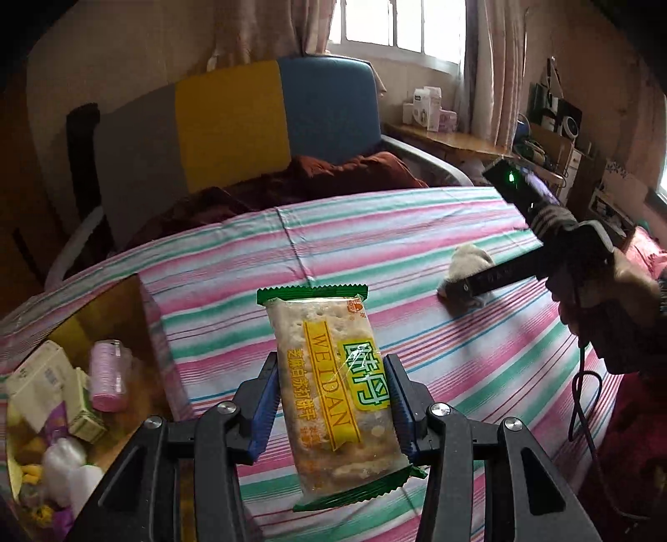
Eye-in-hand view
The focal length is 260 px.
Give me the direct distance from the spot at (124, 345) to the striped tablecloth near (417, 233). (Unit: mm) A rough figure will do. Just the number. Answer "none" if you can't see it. 401
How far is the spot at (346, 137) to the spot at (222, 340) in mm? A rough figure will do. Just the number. 855
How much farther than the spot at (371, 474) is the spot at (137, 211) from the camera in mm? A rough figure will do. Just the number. 597
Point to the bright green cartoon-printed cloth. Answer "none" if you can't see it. none
